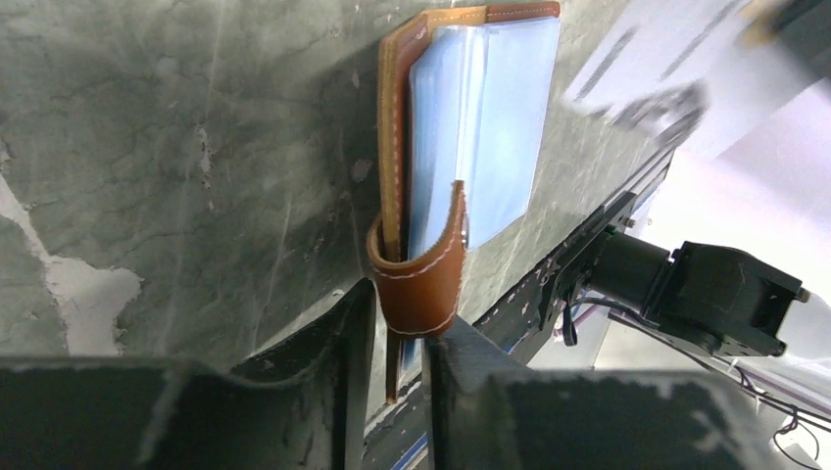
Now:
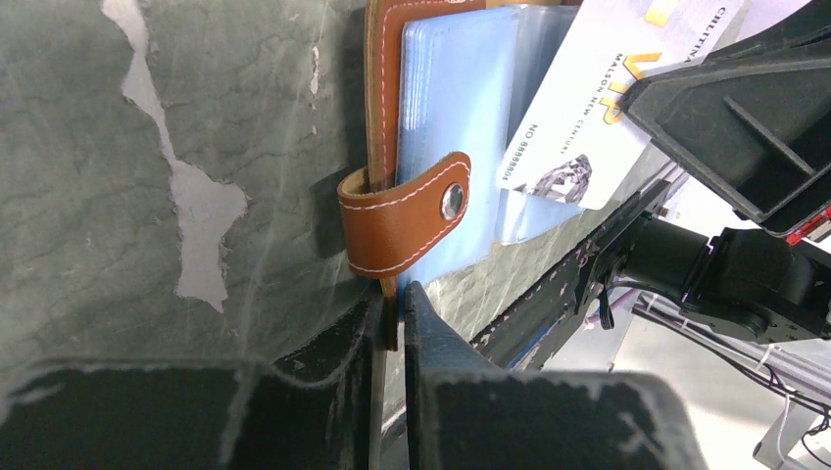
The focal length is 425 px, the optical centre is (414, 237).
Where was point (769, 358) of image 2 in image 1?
[740, 362]
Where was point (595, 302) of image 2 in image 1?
[559, 318]
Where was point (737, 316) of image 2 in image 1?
[692, 335]
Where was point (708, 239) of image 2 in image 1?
[669, 253]
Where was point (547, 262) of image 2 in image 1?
[503, 286]
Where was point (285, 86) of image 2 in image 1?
[171, 170]
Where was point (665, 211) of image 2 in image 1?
[632, 223]
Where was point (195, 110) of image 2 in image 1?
[66, 206]
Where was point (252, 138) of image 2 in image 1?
[137, 223]
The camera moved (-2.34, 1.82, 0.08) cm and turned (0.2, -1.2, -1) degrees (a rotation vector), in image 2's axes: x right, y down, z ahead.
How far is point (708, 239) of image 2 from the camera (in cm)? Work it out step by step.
In image 1: (669, 253)
Lens distortion: small
With the camera's turn undone = (669, 253) rotated by (-0.2, 1.2, 1) degrees = (681, 259)
Parallax in x = 681 - 708 = -27 px
Pixels from centre = 681 - 414 = 267 px
Depth = (focal length × move right - pixels from centre × move ahead) / parallax = (425 × (-2.34) - 267 × 0.08) / (-27) = (-994.5 - 21.36) / (-27) = -1015.86 / (-27) = 37.6 cm
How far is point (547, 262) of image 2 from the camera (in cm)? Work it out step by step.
In image 1: (503, 286)
Lens distortion: small
With the camera's turn undone = (503, 286) rotated by (-0.2, 1.2, 1) degrees = (511, 289)
Parallax in x = 511 - 547 = -36 px
Pixels from centre = 511 - 414 = 97 px
Depth = (focal length × move right - pixels from centre × move ahead) / parallax = (425 × (-2.34) - 97 × 0.08) / (-36) = (-994.5 - 7.76) / (-36) = -1002.26 / (-36) = 27.8 cm
